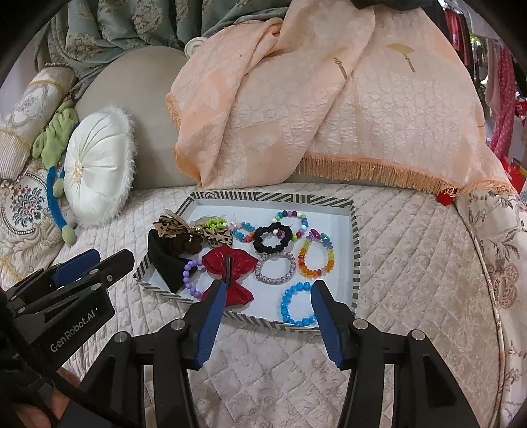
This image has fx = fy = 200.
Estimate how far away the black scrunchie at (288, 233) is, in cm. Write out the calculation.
Actual size ≈ 6.5 cm
Edge pixels: (253, 244), (292, 232)
Apparent size = √((292 − 253)² + (244 − 232)²) = 41 px
Distance from the camera = focal length × actual size / apparent size = 200 × 6.5 / 41 = 31.7 cm
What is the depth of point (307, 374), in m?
0.186
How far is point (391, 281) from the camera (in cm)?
24.8
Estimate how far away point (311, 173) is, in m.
0.413
